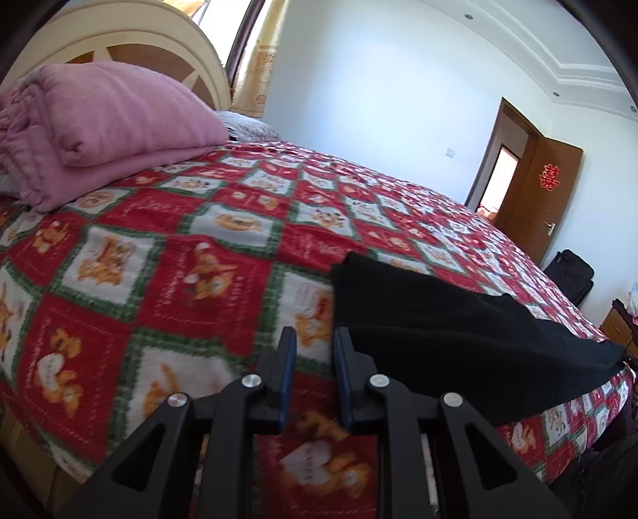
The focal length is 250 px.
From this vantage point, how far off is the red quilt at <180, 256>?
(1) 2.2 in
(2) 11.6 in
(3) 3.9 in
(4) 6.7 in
4
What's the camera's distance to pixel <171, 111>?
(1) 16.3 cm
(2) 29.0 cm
2
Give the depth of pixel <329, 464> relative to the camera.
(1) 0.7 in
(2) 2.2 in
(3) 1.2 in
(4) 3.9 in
4
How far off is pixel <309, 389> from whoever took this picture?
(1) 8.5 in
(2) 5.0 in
2
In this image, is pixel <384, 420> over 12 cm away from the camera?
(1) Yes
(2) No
2
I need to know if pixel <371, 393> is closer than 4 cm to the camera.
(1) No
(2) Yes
1
